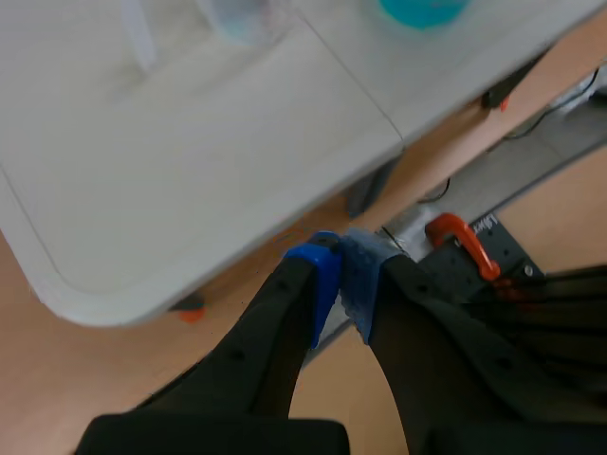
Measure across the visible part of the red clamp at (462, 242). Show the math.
Actual span ≈ 10.0 cm
Opposite edges: (431, 222), (498, 265)
Span in the image = √((498 − 431)² + (265 − 222)²) = 80 px
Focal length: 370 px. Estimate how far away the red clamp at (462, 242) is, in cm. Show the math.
Distance from the camera = focal length × actual span / span in the image = 370 × 10.0 / 80 = 46.2 cm
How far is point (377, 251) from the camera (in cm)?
11.3
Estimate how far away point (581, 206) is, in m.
0.478
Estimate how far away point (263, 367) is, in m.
0.067
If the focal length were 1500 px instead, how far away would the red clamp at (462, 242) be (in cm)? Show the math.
Distance from the camera = focal length × actual span / span in the image = 1500 × 10.0 / 80 = 187.5 cm
